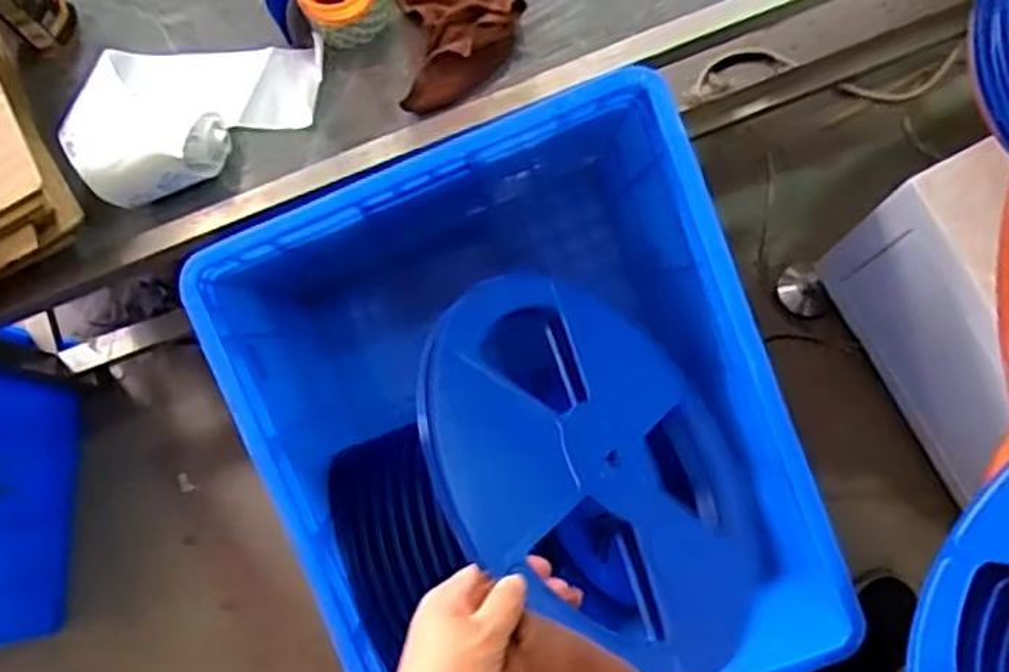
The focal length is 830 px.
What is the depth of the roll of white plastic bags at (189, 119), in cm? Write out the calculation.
Edges: (57, 134), (314, 119)
Physical span ≈ 25.7 cm
Span in pixels = √((314 - 57)² + (134 - 119)²) = 257 px
Distance from the camera = focal length · physical span / span in pixels = 830 · 25.7 / 257 = 83.0 cm
